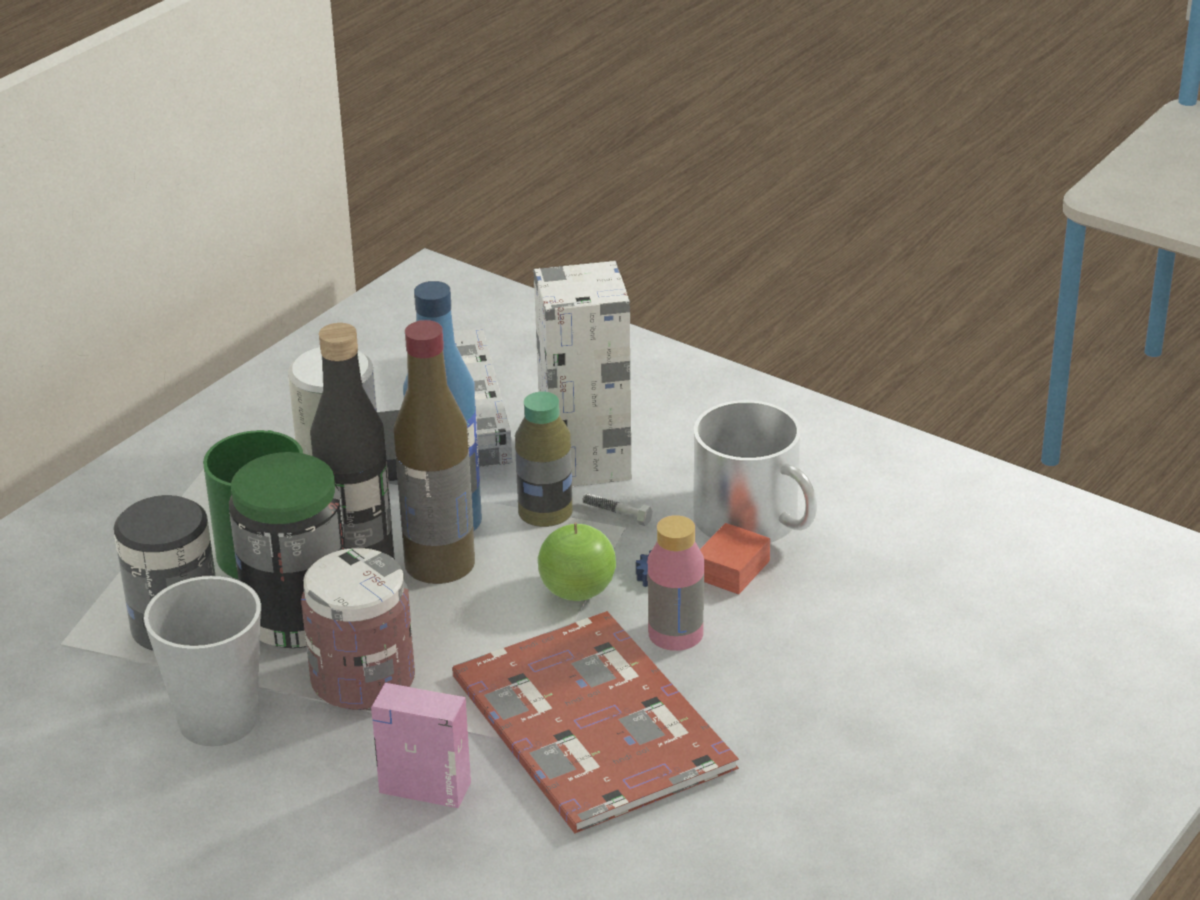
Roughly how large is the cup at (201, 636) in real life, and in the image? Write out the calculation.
Real span ≈ 12.8 cm
Endpoints: (198, 744), (203, 577)
Span in pixels = √((203 - 198)² + (744 - 577)²) = 167 px
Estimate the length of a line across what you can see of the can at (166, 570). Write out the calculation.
Real span ≈ 7.2 cm
Endpoints: (122, 578), (213, 563)
Span in pixels = √((213 - 122)² + (578 - 563)²) = 92 px
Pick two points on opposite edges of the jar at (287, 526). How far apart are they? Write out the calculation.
Real span ≈ 15.8 cm
Endpoints: (278, 453), (302, 647)
Span in pixels = √((302 - 278)² + (647 - 453)²) = 195 px
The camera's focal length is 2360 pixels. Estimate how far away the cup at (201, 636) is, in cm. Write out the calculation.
Distance = focal length × real span / span in pixels = 2360 × 12.8 / 167 = 180.9 cm
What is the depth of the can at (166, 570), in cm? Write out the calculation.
Distance = focal length × real span / span in pixels = 2360 × 7.2 / 92 = 184.7 cm
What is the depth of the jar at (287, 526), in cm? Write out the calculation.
Distance = focal length × real span / span in pixels = 2360 × 15.8 / 195 = 191.2 cm
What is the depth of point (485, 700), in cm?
183.2
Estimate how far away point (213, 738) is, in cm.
180.6
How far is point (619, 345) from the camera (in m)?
2.01
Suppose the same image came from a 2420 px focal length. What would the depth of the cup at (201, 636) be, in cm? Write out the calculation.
Distance = focal length × real span / span in pixels = 2420 × 12.8 / 167 = 185.5 cm
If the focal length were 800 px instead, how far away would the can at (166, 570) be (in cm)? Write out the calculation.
Distance = focal length × real span / span in pixels = 800 × 7.2 / 92 = 62.6 cm
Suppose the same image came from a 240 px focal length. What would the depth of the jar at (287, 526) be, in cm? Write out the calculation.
Distance = focal length × real span / span in pixels = 240 × 15.8 / 195 = 19.4 cm
